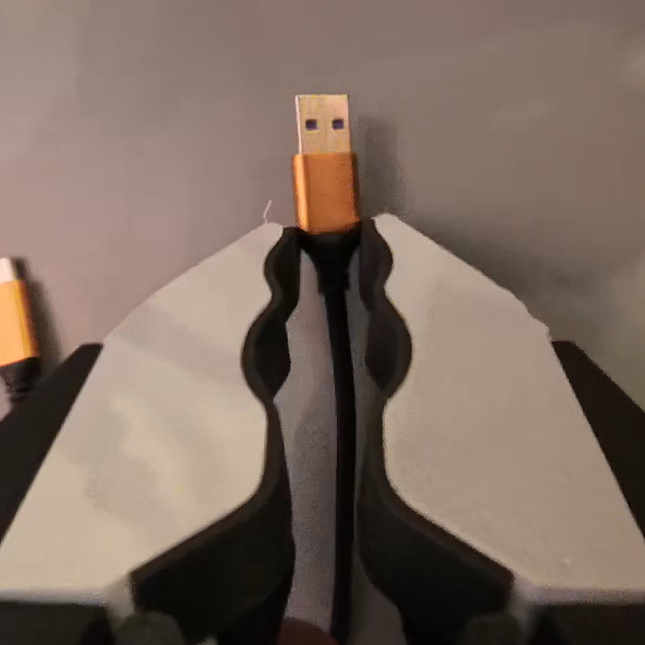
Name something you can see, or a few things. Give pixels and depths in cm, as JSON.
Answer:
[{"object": "grey counter", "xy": [642, 91], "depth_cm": 14.0}, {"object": "loose orange-sleeved small plug", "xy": [8, 323], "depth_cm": 16.3}, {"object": "usb-a plug", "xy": [324, 160], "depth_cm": 13.4}]

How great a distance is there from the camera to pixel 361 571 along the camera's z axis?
15.9 centimetres

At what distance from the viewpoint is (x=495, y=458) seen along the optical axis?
0.08m

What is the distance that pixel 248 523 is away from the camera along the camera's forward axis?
0.07 metres

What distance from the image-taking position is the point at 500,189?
0.483ft

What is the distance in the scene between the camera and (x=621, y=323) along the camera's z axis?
0.14 metres
